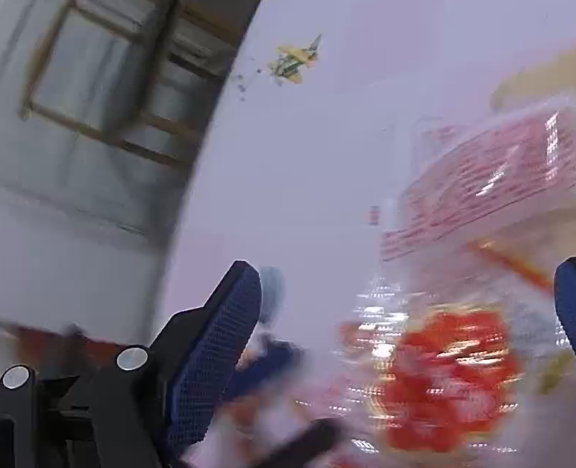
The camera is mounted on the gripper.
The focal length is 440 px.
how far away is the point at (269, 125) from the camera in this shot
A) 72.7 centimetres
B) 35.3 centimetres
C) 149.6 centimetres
B) 35.3 centimetres

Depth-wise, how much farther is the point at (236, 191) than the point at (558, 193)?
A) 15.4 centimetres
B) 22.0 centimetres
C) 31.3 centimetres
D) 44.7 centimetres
B) 22.0 centimetres

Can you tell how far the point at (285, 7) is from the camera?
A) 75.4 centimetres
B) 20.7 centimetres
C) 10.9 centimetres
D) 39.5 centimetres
D) 39.5 centimetres

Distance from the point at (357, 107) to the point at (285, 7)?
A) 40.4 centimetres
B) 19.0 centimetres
B) 19.0 centimetres

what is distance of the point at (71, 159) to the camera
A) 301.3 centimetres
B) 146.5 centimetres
B) 146.5 centimetres

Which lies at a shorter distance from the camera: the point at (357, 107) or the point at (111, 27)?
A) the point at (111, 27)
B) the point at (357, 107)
B) the point at (357, 107)

